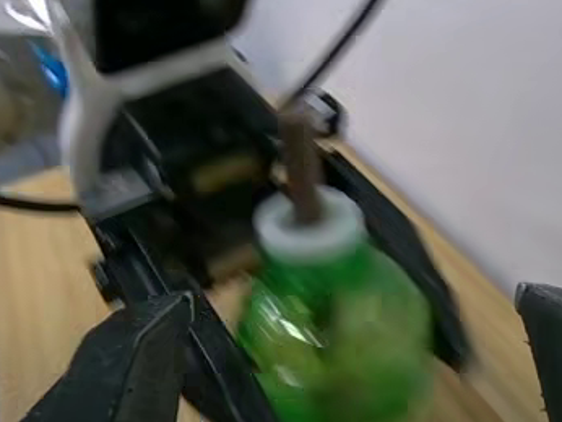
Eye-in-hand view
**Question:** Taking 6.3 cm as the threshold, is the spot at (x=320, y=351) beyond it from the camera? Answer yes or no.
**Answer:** yes

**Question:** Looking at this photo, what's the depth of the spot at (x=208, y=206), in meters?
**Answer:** 0.167 m

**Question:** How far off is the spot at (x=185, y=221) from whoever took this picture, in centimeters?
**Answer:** 16.7 cm

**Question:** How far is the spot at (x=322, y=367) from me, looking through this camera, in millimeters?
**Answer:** 126 mm

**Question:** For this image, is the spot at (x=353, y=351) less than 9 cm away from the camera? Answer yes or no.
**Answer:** no

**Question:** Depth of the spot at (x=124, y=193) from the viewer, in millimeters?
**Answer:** 163 mm

